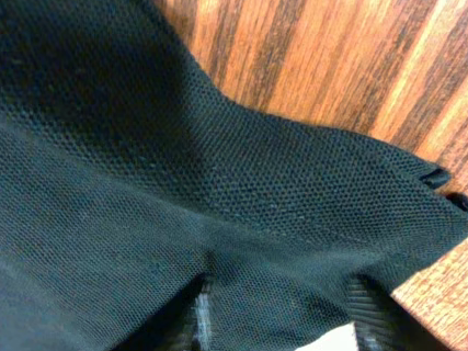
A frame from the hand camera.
- hand-frame displacement to the dark fabric at 115,176 (mm; count left and up and forward as positive): 34, 38, -7
